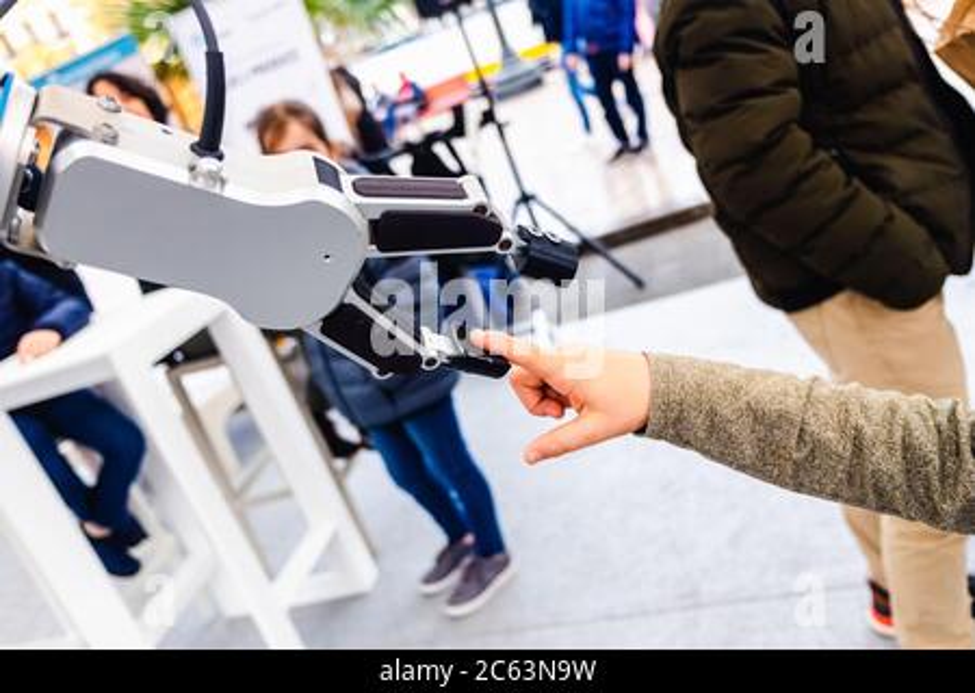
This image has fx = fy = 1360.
To fit around the sneaker at (x=479, y=585), the fingers should spread 0.09 m.
Judging from the image, the blurred person in background at (x=410, y=419) is about 1.21 m long.
From the look of it, the sneaker at (x=479, y=585) is 3.15 m from the camera.
From the image, the width of the white table leg at (x=206, y=503) is estimated at 0.06 m.
The distance of the blue jeans at (x=440, y=475) from the sneaker at (x=479, y=585) is about 0.29 m.
